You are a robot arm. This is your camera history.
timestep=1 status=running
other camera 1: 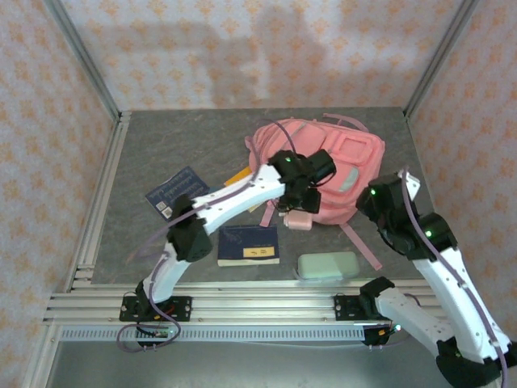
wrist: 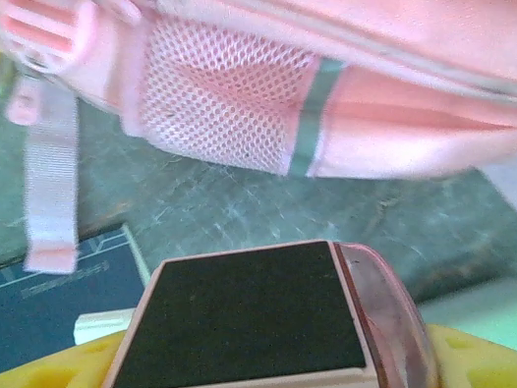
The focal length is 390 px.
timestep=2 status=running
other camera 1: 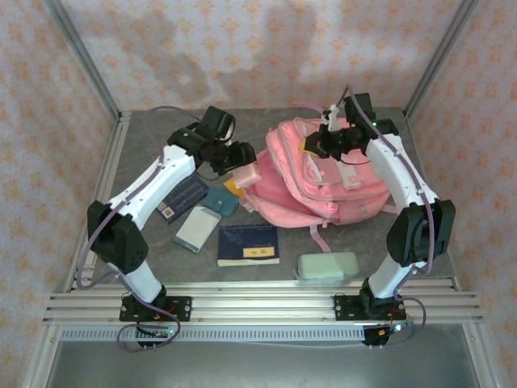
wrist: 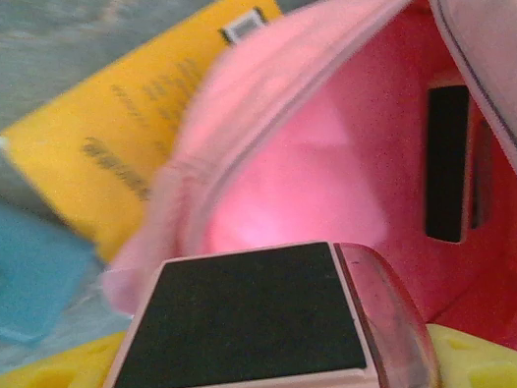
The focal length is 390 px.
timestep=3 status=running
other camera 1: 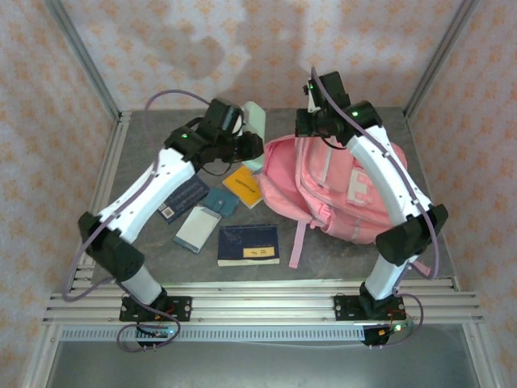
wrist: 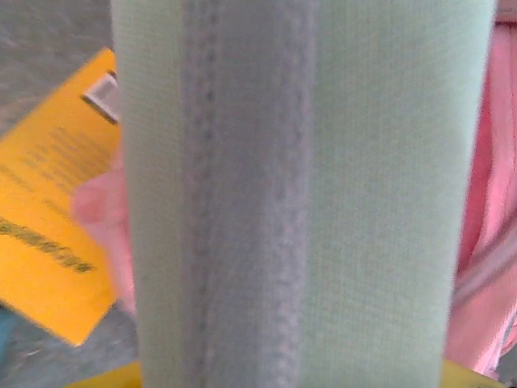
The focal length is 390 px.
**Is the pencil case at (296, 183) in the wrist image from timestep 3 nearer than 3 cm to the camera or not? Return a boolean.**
False

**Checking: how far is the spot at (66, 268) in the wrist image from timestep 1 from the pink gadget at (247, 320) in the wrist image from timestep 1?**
17.4 cm.

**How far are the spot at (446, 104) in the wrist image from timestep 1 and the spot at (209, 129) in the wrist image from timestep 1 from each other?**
10.0 cm.

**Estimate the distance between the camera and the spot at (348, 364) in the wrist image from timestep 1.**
6.1 cm.

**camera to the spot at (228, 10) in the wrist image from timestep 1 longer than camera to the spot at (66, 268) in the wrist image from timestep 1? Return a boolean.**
False

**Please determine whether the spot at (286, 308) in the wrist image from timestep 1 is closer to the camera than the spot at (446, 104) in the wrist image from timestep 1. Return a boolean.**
True

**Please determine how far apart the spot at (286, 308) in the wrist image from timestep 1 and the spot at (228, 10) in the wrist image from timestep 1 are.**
11.0 cm.

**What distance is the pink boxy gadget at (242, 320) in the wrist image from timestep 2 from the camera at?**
7.5 cm.

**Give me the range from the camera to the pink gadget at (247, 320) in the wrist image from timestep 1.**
7.4 cm.

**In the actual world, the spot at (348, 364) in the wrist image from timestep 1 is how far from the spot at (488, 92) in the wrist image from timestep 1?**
12.1 cm.

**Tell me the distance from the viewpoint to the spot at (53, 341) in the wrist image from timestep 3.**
30.1 cm.

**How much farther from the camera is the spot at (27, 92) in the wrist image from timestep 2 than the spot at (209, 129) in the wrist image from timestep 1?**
6.8 cm.

